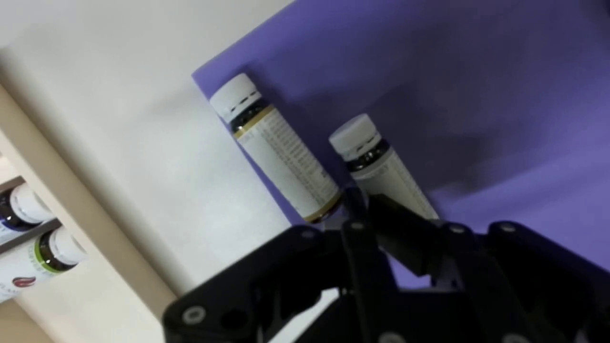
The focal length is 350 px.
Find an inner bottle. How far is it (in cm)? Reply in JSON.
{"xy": [391, 176], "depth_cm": 15.9}
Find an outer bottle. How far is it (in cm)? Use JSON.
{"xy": [286, 157], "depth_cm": 16.4}
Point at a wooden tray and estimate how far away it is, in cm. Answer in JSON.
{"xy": [72, 197], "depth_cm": 17.8}
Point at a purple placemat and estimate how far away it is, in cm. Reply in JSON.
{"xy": [500, 95], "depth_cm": 17.3}
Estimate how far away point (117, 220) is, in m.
0.198
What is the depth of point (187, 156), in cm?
18.7
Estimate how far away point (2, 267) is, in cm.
17.9
